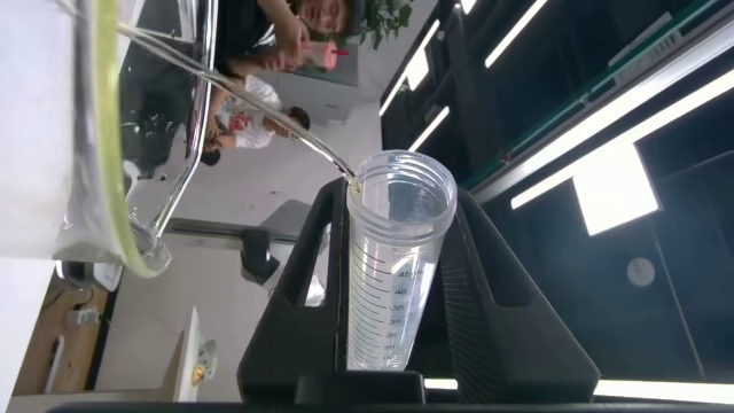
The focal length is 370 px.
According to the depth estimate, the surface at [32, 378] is 1.71 m from the camera.
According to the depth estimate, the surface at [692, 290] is 2.48 m from the camera.
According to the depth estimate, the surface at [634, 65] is 2.33 m from the camera.
